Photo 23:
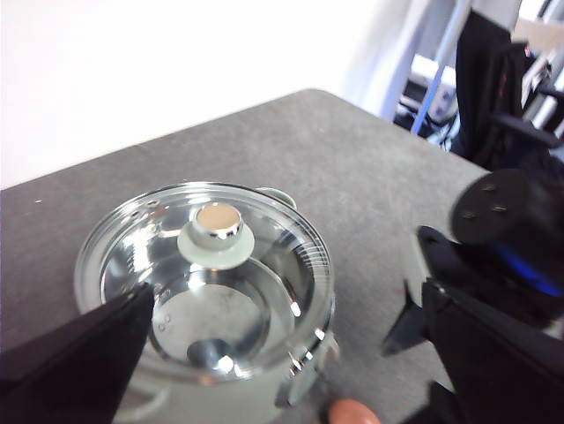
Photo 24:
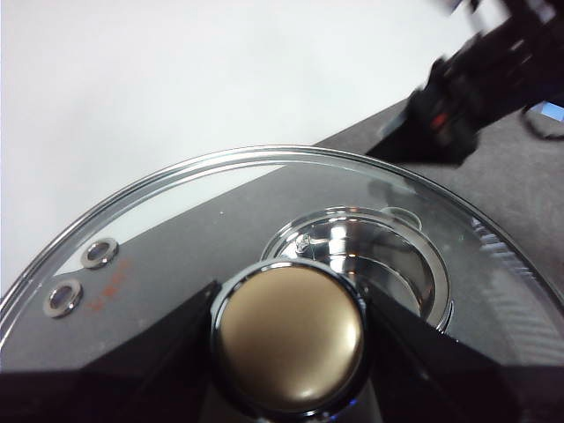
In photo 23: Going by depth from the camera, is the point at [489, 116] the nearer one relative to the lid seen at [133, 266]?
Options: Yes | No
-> No
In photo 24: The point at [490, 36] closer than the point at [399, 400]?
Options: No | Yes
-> No
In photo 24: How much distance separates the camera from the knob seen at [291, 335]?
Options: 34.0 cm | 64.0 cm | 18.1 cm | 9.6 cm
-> 9.6 cm
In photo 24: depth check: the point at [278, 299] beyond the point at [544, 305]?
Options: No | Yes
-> No
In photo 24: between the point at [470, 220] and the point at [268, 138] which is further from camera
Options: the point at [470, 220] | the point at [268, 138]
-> the point at [268, 138]
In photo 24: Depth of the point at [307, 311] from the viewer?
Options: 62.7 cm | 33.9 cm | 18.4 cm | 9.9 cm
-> 9.9 cm
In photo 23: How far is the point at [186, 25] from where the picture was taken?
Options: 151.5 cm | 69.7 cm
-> 69.7 cm
